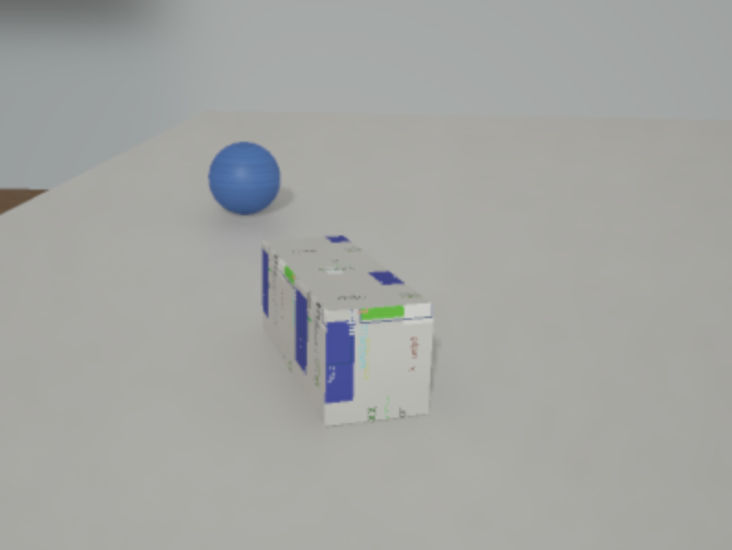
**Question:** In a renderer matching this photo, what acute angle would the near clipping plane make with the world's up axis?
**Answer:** 16°

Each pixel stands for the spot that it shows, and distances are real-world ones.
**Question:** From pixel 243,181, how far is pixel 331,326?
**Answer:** 260 mm

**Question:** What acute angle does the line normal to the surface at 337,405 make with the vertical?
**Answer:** 90°

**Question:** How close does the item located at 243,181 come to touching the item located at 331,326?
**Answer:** 176 mm

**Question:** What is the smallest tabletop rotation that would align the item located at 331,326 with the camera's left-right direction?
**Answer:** 71°

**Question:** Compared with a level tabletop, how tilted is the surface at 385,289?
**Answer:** 0°

